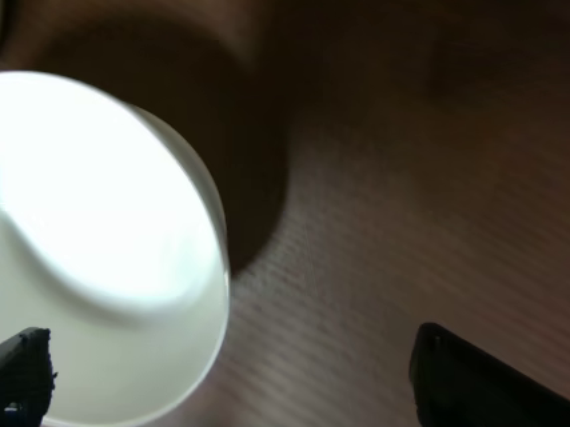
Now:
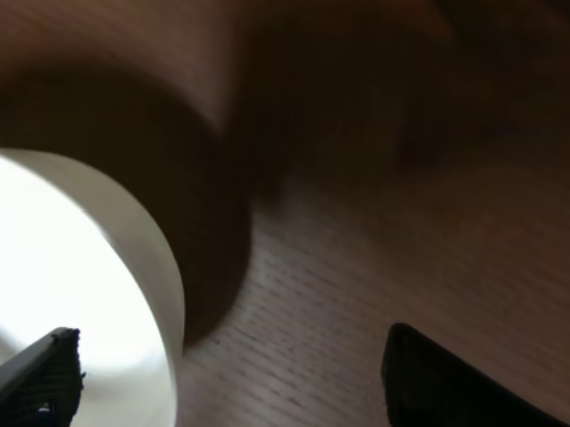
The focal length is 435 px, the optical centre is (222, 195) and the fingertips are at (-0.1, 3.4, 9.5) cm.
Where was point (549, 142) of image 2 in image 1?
[561, 81]
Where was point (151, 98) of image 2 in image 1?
[197, 46]
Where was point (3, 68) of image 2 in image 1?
[63, 21]
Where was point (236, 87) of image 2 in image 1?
[275, 34]
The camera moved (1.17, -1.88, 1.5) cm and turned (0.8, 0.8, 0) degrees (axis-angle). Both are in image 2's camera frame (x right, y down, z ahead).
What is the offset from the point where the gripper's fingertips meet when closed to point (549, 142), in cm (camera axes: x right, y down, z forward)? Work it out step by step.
Same point in image 1: (561, 81)
Lens distortion: small
With the camera's turn undone = (561, 81) rotated by (-0.8, -0.8, 0) degrees = (550, 89)
Parallax in y = 89 - 142 = -53 px
Pixels from centre = 89 - 195 = -106 px
Depth = (focal length × move down - pixels from centre × move ahead) / parallax = (435 × (-1.88) - (-106) × 1.5) / (-53) = (-817.8 - (-159)) / (-53) = -658.8 / (-53) = 12.4 cm
Right of the camera ≈ 9.5 cm
Down from the camera ≈ -1.6 cm
Offset = (right, down, depth) - fingertips = (9.5, -1.6, 12.4) - (-0.1, 3.4, 9.5) = (9.6, -5.0, 2.9) cm
If I closed now, would that point be between the fingertips? no
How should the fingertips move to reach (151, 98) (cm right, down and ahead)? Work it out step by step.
Same point in image 1: (197, 46)
Lens distortion: small
With the camera's turn undone = (197, 46) rotated by (-0.8, -0.8, 0) degrees = (191, 53)
Parallax in y = 53 - 98 = -45 px
Pixels from centre = 53 - 195 = -142 px
Depth = (focal length × move down - pixels from centre × move ahead) / parallax = (435 × (-1.88) - (-142) × 1.5) / (-45) = (-817.8 - (-213)) / (-45) = -604.8 / (-45) = 13.4 cm
Right of the camera = (x - centre x) × depth / focal length = (151 - 222) × 13.4 / 435 = -2.2 cm
Down from the camera = (y - centre y) × depth / focal length = (98 - 195) × 13.4 / 435 = -3.0 cm
Offset = (right, down, depth) - fingertips = (-2.2, -3.0, 13.4) - (-0.1, 3.4, 9.5) = (-2.1, -6.4, 3.9) cm
If I closed now, would that point be between the fingertips? no
